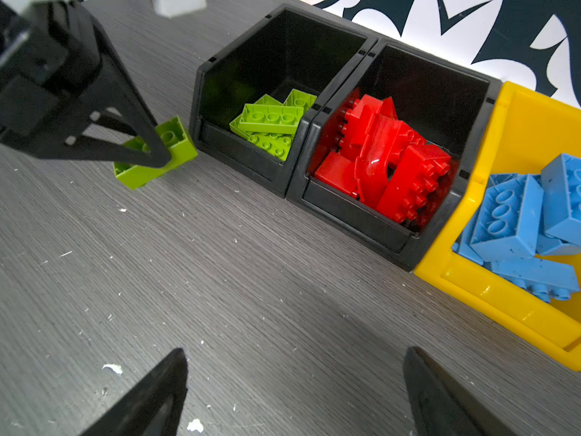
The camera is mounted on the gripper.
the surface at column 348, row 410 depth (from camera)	17.2 cm.
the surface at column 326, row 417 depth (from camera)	17.1 cm.
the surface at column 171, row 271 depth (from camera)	22.6 cm.
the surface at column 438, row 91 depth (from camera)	24.0 cm.
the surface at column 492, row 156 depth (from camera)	16.4 cm.
